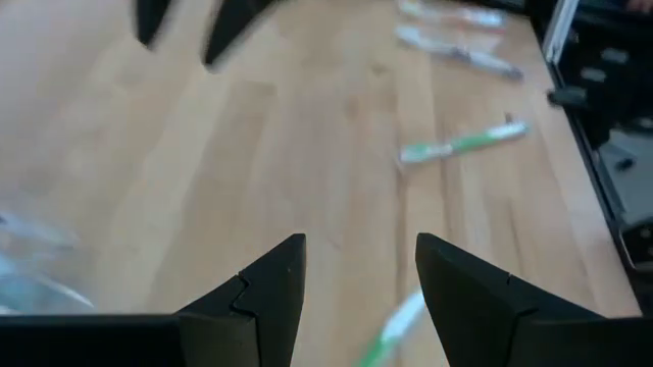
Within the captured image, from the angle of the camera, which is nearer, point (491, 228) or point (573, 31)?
point (491, 228)

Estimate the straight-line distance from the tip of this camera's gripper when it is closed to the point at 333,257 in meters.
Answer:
0.173

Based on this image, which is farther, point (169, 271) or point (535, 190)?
point (535, 190)

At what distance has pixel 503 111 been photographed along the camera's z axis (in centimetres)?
41.3

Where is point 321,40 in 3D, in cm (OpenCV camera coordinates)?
(-0.9, -19.0, 42.7)

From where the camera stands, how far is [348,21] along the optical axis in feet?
1.504

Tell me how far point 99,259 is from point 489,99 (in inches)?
17.68

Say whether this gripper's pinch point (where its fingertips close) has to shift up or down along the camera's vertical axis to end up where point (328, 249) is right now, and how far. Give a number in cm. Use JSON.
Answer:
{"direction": "down", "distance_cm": 3.4}

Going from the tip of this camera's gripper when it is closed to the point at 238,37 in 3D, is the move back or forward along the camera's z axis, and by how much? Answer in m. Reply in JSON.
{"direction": "forward", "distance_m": 0.058}

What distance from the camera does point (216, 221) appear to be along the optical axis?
0.907 feet

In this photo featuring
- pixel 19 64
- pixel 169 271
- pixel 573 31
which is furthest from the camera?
pixel 573 31

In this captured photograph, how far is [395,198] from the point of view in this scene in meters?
0.319

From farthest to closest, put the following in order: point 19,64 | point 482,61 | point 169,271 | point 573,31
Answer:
1. point 573,31
2. point 482,61
3. point 19,64
4. point 169,271

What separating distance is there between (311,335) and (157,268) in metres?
0.127

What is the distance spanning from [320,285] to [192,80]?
25.7 cm

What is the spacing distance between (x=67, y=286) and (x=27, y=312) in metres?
0.025

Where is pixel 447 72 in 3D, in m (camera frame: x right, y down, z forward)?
(0.157, -0.151, 0.436)

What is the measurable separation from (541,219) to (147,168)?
1.257ft

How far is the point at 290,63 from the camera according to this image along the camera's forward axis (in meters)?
0.395

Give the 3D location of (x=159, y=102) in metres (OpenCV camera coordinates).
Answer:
(-0.171, -0.085, 0.332)

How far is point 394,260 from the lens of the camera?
28.5cm

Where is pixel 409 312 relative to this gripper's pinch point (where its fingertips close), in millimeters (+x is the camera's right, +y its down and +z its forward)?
(54, 80, 151)

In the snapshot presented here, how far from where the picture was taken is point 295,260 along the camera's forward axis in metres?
0.086

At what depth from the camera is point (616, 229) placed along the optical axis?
13.26 inches

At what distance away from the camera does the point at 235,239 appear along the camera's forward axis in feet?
0.890

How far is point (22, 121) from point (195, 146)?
0.497ft

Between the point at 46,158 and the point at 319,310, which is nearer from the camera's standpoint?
the point at 319,310
